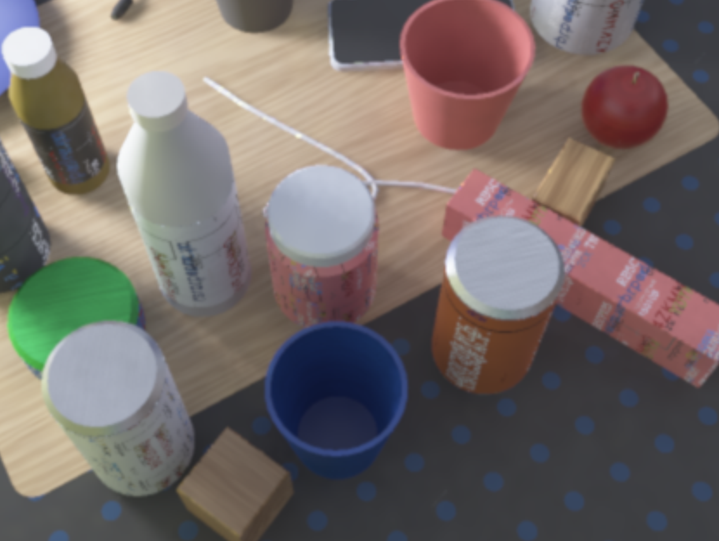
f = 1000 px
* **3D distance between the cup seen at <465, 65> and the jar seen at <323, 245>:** 242 mm
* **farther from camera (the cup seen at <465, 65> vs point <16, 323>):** the cup seen at <465, 65>
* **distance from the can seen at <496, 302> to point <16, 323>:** 307 mm
